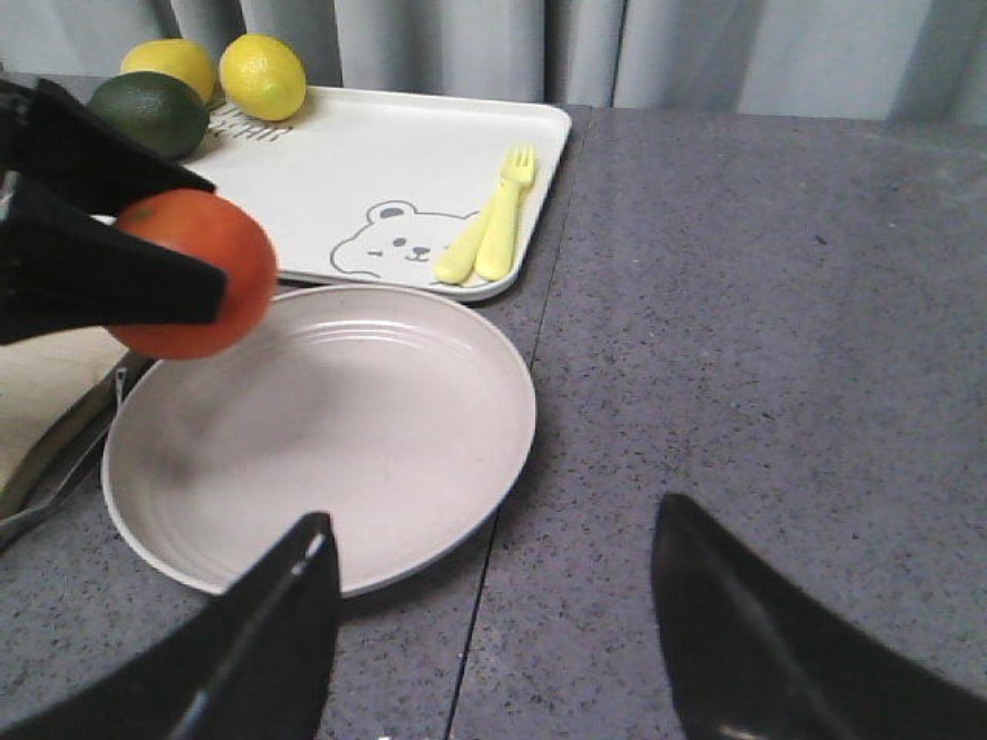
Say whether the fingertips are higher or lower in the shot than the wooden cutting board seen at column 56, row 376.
lower
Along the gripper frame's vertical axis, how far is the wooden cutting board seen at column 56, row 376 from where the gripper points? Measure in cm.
7.8 cm down
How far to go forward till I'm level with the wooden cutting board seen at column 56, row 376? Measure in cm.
26.8 cm
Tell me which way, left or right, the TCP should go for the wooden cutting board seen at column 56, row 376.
left
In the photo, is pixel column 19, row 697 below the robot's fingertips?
yes
